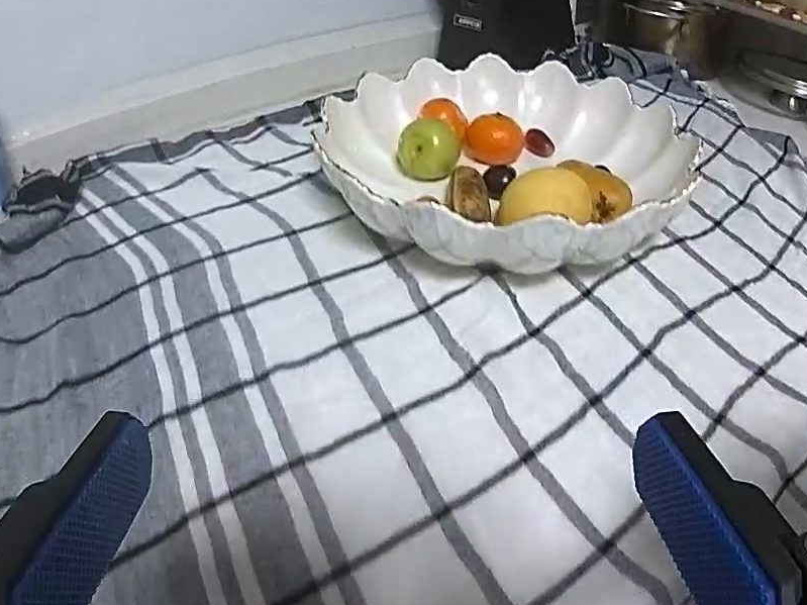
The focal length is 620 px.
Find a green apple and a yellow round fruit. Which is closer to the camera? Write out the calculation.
Green apple: pixel (429, 147), depth ≈ 46.7 cm
Yellow round fruit: pixel (541, 189), depth ≈ 38.1 cm
Depths: 38.1 < 46.7
Closer to the camera: yellow round fruit
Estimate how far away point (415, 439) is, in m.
0.295
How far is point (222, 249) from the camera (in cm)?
43.1
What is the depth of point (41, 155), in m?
0.519
